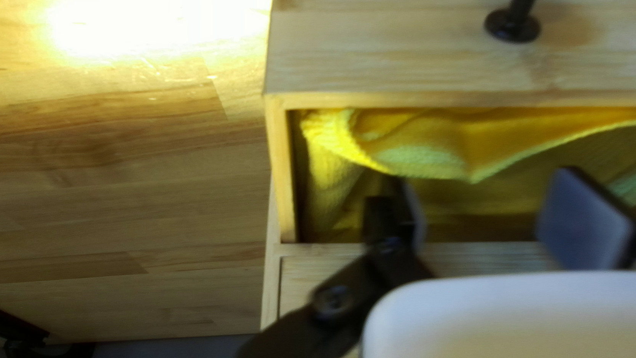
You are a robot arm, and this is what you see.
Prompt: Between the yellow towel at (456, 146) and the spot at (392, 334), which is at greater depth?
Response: That's the yellow towel at (456, 146).

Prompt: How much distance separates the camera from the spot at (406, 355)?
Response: About 6.5 centimetres from the camera.

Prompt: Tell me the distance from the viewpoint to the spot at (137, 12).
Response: It's 17.5 centimetres away.

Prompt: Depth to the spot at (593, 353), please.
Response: It's 6.3 centimetres away.

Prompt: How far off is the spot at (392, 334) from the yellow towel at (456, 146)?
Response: Best guess: 8.4 centimetres.

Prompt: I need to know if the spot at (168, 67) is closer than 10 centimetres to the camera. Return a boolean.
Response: false

